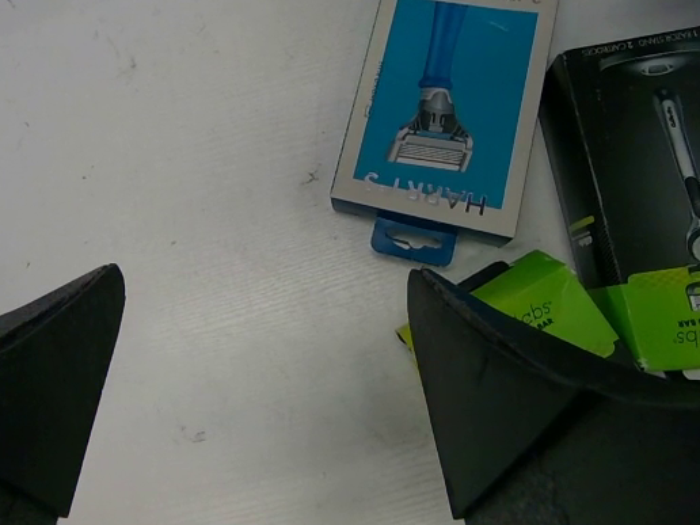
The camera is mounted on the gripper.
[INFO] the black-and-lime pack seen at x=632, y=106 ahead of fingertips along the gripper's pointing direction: 6.1 in
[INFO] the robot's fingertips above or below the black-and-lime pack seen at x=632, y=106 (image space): below
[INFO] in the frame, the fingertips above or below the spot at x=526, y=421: above
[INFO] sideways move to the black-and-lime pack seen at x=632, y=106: right 7.8 in
